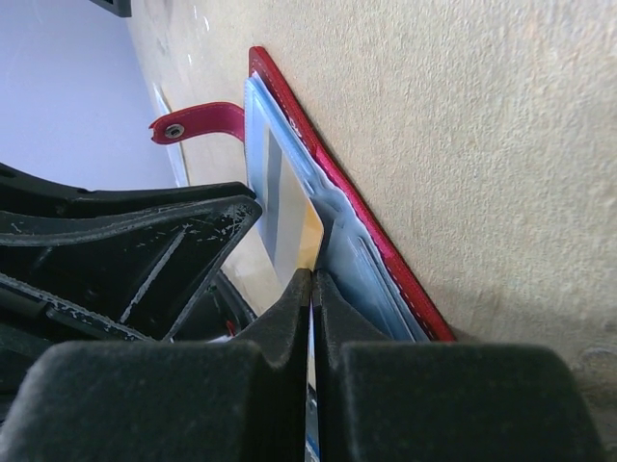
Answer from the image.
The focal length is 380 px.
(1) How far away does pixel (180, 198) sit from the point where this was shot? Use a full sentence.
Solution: The camera is separated from pixel (180, 198) by 0.186 m.
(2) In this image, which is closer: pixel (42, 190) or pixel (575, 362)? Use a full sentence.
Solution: Comparing pixel (42, 190) with pixel (575, 362), the nearer to the camera is pixel (575, 362).
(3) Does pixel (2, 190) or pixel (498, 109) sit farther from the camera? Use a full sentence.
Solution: Between pixel (2, 190) and pixel (498, 109), the more distant from the lens is pixel (2, 190).
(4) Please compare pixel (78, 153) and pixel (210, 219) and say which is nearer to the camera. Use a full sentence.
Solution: Weighing pixel (78, 153) against pixel (210, 219) for camera distance, the nearer is pixel (210, 219).
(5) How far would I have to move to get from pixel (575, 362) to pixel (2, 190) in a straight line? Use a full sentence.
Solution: The distance separating pixel (575, 362) and pixel (2, 190) is roughly 0.210 m.
